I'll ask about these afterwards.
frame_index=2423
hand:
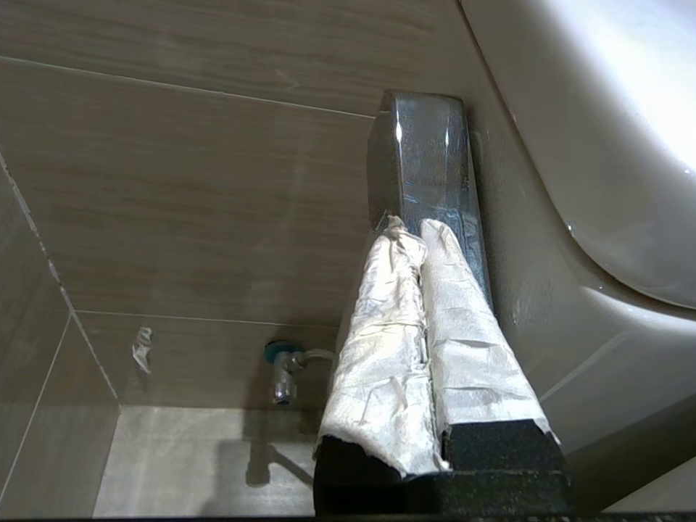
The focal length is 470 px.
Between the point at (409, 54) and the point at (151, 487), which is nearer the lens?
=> The point at (409, 54) is nearer.
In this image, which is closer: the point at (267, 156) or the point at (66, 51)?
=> The closer one is the point at (66, 51).
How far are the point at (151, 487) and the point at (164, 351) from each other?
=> Somewhere around 23.8cm.
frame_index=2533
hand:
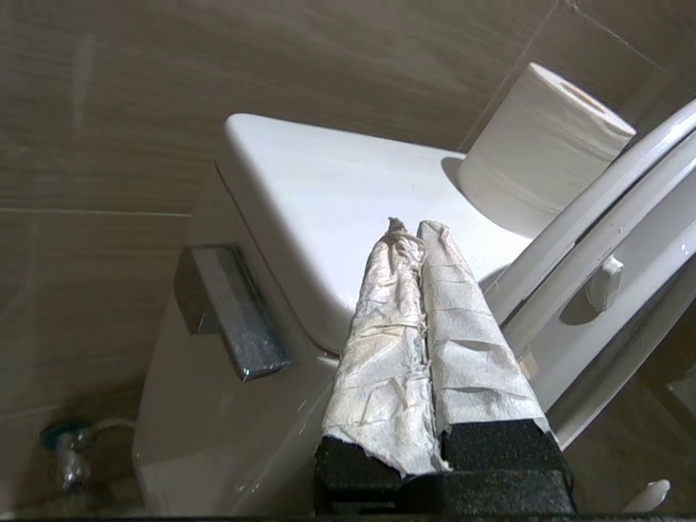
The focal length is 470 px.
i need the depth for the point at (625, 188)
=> That's 19.3cm.
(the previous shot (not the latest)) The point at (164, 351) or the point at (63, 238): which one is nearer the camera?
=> Looks like the point at (63, 238).
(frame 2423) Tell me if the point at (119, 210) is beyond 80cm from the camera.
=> no
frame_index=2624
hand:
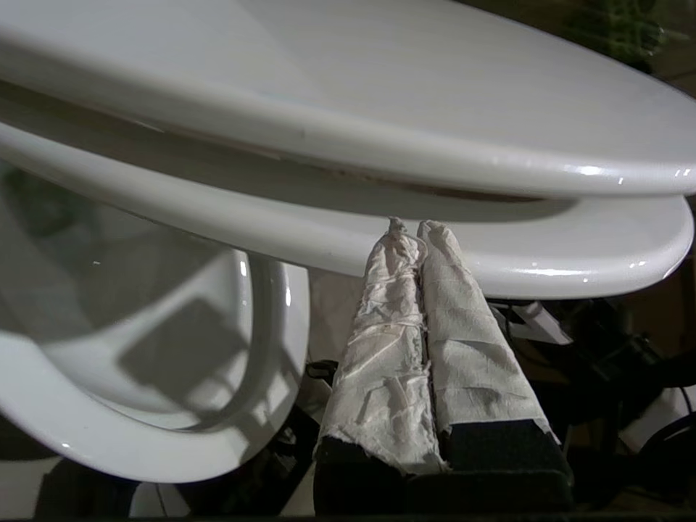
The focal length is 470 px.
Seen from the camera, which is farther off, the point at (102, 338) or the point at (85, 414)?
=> The point at (102, 338) sits farther back.
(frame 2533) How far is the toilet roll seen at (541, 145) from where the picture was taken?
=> About 31.5cm from the camera.
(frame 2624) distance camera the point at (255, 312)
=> The depth is 60.9cm.
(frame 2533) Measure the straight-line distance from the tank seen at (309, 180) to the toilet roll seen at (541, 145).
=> My estimate is 16.4cm.
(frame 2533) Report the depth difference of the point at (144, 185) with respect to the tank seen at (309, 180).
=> The point at (144, 185) is farther by 15.7cm.
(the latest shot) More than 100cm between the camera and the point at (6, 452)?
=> no
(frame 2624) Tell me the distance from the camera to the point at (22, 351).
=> Roughly 31.1cm.
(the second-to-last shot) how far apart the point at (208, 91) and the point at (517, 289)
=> Close to 30.2cm.
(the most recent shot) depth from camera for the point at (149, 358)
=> Close to 56.2cm.
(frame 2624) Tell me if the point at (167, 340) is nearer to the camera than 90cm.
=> yes
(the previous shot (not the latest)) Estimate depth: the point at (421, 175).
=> I'd estimate 35.4cm.
